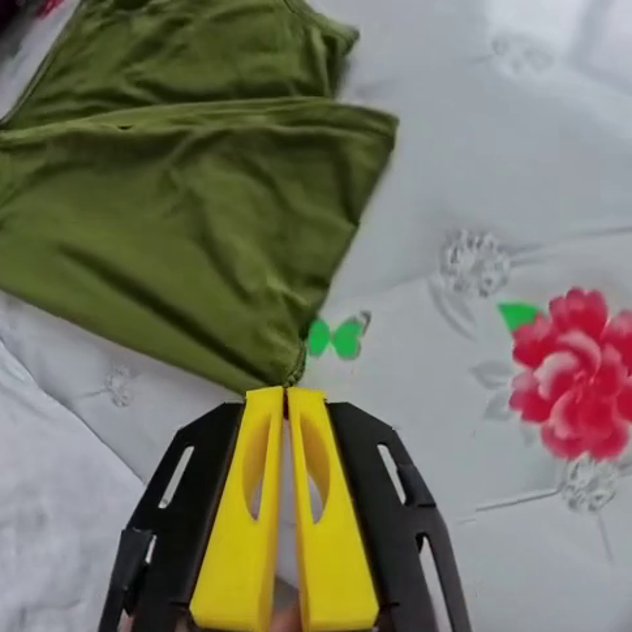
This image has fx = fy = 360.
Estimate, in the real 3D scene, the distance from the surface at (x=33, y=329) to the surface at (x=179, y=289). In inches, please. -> ~7.7 in
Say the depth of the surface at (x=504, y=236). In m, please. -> ~0.163 m
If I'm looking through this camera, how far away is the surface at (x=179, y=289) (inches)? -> ~8.4 in
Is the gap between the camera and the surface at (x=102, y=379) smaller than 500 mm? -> yes
